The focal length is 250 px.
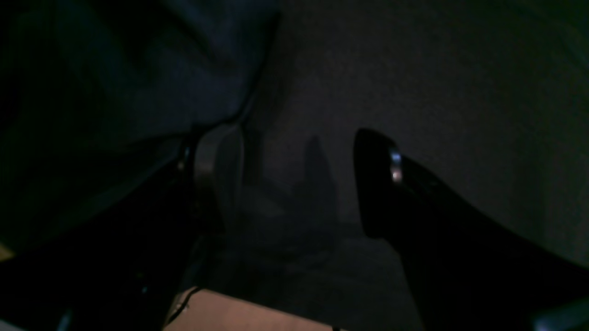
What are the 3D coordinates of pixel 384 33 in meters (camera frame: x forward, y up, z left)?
(0.158, 0.083, -0.056)

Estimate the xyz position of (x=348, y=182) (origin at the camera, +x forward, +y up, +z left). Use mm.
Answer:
(184, -12, -39)

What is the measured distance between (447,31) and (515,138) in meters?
0.093

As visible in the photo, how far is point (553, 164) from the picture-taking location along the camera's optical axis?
0.615 ft

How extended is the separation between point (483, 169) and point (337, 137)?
113 millimetres

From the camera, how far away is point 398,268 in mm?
208

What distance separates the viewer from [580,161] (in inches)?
7.39

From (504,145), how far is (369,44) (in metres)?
0.124

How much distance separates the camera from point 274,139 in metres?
0.174

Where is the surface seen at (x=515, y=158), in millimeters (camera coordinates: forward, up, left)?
(185, 5, -163)

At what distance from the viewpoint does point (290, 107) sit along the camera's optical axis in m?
0.168

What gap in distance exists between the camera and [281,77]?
0.163 meters

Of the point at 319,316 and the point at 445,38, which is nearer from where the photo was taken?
the point at 445,38

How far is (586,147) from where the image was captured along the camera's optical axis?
185mm

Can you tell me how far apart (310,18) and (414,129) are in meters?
0.101

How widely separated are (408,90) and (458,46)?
4.1cm

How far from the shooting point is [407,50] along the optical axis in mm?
161

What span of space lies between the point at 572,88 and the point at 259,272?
0.265m

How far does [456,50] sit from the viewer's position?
0.532 feet

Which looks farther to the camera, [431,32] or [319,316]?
[319,316]
